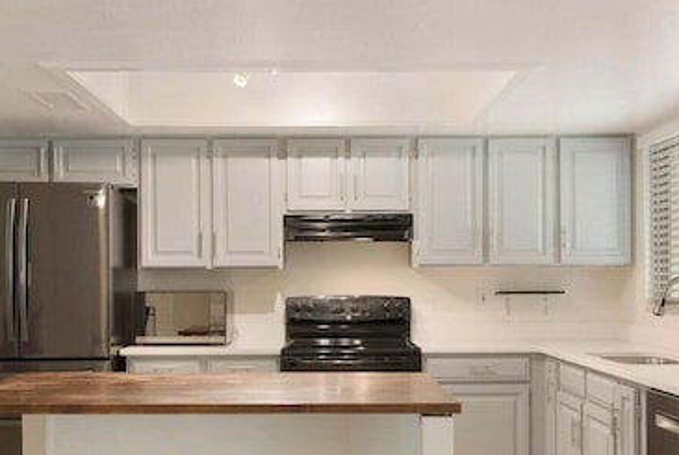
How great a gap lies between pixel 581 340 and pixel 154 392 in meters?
3.26

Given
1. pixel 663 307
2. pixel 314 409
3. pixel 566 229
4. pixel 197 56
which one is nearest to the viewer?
pixel 314 409

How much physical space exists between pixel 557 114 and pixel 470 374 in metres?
1.49

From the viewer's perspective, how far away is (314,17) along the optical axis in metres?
2.63

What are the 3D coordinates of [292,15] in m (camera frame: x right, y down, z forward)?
(-0.16, -0.69, 2.62)

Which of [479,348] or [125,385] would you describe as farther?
[479,348]

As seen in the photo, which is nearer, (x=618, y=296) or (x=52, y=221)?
(x=52, y=221)

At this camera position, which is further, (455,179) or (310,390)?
(455,179)

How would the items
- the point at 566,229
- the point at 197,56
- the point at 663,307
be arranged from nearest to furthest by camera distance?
the point at 197,56
the point at 663,307
the point at 566,229

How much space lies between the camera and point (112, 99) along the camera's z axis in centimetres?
405

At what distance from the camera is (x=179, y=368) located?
14.1 feet

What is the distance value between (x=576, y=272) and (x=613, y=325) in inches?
16.1

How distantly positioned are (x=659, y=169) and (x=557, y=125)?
0.63 metres

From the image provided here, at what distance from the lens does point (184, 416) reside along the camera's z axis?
2.46m

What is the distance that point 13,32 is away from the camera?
2774 mm

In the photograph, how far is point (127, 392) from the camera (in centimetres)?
238

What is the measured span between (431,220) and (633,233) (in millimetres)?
1214

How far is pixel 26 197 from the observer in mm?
4190

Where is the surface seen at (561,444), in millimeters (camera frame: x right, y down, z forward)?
(1158, 1135, 4025)

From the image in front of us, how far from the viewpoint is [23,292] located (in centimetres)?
415

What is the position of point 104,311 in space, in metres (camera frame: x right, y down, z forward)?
(-1.26, 0.45, 4.18)

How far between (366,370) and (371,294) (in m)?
0.68

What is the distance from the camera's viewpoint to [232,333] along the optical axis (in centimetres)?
490
